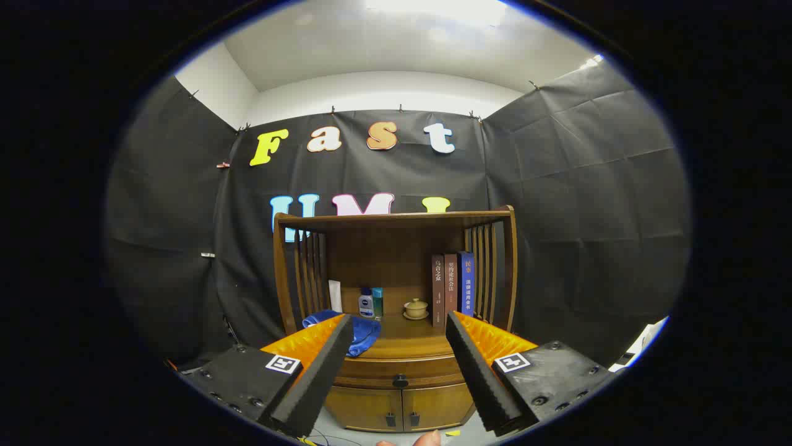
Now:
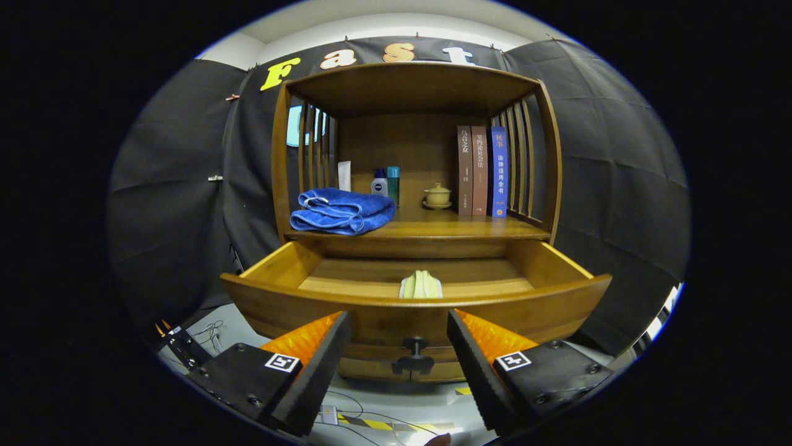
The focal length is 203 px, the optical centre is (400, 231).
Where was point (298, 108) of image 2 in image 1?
[287, 198]
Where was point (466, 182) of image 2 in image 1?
[438, 303]
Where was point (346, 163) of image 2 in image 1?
[336, 283]
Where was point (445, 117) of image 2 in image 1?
[423, 232]
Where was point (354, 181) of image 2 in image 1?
[343, 292]
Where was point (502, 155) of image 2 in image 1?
[470, 279]
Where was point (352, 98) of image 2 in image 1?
[339, 227]
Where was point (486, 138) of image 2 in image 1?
[457, 265]
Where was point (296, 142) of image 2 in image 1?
hidden
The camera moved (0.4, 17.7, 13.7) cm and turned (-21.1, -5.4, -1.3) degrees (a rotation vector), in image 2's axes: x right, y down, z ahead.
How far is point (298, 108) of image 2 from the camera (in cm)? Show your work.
Match in image 1: (287, 198)
Lens distortion: too large to triangulate
Depth ~ 82.2 cm
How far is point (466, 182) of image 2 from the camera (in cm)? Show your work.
Match in image 1: (438, 303)
Lens distortion: too large to triangulate
Depth ~ 48.3 cm
